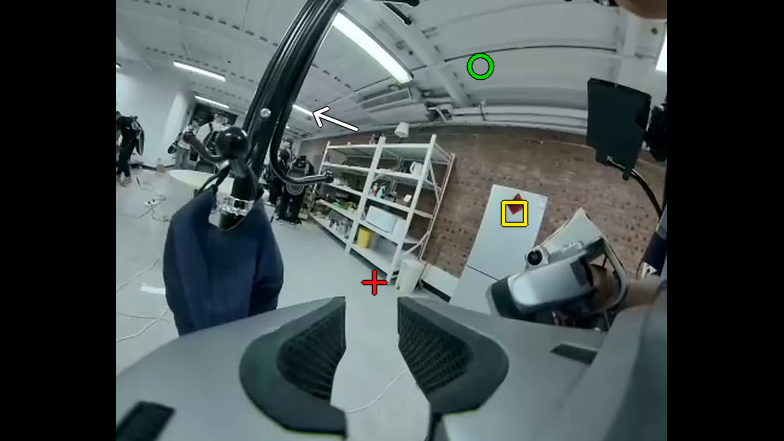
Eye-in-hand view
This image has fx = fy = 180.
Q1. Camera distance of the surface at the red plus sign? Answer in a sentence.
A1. In camera coordinates, the surface at the red plus sign has a depth of 2.26 m.

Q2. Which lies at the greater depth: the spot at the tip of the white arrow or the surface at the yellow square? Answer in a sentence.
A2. Of the spot at the tip of the white arrow and the surface at the yellow square, the one sitting further away is the spot at the tip of the white arrow.

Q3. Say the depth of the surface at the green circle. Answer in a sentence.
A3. The distance between the camera and the surface at the green circle comes out to 1.62 m.

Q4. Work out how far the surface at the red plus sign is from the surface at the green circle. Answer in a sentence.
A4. A straight line from the surface at the red plus sign to the surface at the green circle would be 2.94 m long.

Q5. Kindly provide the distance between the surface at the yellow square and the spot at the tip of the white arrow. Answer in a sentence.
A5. The segment joining the surface at the yellow square and the spot at the tip of the white arrow has a length of 4.30 m.

